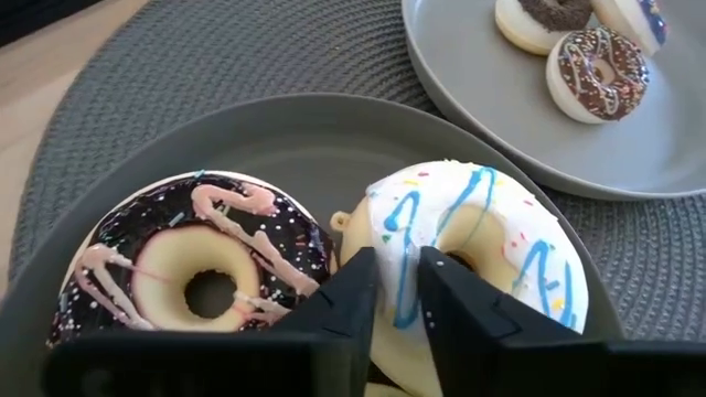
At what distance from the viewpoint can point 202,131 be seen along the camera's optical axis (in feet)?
0.440

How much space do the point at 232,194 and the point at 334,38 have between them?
12.1 centimetres

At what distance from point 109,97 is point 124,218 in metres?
0.081

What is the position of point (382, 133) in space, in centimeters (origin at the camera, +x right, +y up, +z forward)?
(1.1, 2.9, 15.1)

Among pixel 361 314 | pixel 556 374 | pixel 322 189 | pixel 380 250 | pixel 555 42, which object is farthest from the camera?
pixel 555 42

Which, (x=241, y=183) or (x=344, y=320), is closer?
(x=344, y=320)

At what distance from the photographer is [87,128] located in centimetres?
14.7

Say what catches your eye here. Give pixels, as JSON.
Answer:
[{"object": "white-iced donut", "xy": [484, 275]}]

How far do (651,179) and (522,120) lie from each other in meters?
0.065

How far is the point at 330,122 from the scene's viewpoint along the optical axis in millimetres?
148

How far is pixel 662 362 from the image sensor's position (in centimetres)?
3.5

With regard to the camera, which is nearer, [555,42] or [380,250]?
[380,250]

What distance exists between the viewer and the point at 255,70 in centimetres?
17.3

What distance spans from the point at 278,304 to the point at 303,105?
0.082 m

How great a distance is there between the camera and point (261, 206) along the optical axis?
0.361 ft

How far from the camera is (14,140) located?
0.464 ft

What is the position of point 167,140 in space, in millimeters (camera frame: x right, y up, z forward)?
(-69, 23, 129)

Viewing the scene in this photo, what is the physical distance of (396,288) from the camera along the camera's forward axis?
9.4 centimetres
